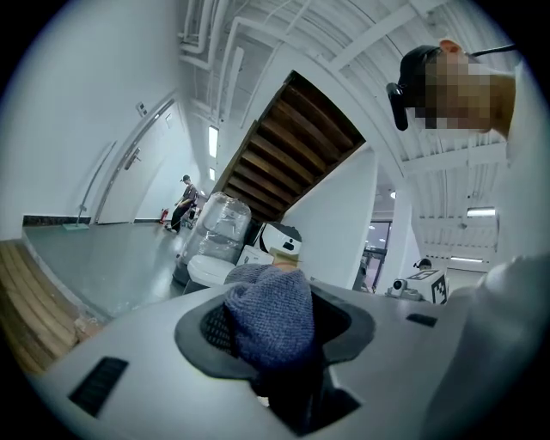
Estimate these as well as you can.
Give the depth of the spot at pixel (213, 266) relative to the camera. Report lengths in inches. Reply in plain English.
From where the picture was taken, the spot at pixel (213, 266) is about 37.5 inches away.

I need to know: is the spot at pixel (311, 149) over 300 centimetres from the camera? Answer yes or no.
no

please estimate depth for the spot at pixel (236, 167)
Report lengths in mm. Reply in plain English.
Relative to the camera, the spot at pixel (236, 167) sits at a depth of 1937 millimetres.

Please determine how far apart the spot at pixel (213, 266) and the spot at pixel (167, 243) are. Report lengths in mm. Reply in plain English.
From the spot at pixel (213, 266) to the spot at pixel (167, 243) it is 1754 millimetres.

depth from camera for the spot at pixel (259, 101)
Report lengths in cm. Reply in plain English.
Along the camera's viewing axis, the spot at pixel (259, 101) is 135.7 centimetres out.

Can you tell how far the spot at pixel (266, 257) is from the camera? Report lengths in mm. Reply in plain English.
The estimated depth of the spot at pixel (266, 257) from the camera is 1136 millimetres.

